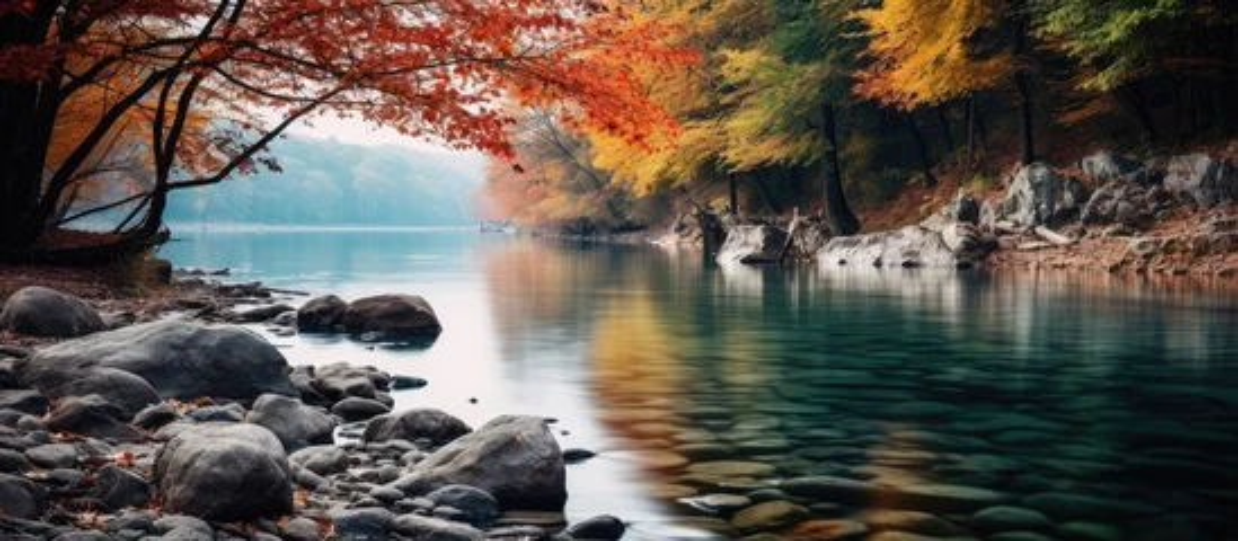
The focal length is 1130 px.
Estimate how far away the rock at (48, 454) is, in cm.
578.1
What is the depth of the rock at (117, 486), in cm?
546.9
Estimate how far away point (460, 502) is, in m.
6.027
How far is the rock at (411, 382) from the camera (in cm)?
1073.4
